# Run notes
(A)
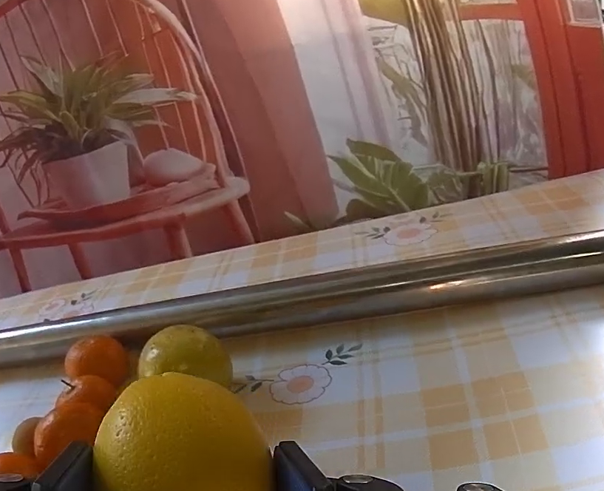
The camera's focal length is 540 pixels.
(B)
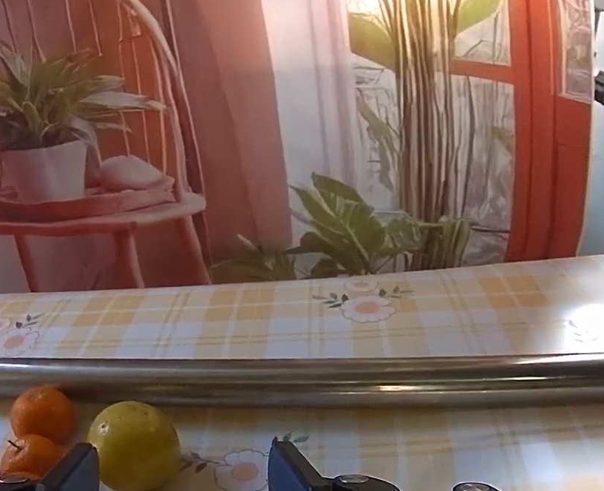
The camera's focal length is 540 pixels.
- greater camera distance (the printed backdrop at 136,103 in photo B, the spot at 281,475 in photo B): the printed backdrop at 136,103 in photo B
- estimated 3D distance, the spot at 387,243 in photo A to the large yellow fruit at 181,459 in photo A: 30 centimeters
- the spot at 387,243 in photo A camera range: 39 centimeters
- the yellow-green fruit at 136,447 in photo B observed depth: 24 centimeters
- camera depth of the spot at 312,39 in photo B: 61 centimeters
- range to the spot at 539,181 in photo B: 64 centimeters
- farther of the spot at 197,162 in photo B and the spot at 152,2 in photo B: the spot at 197,162 in photo B
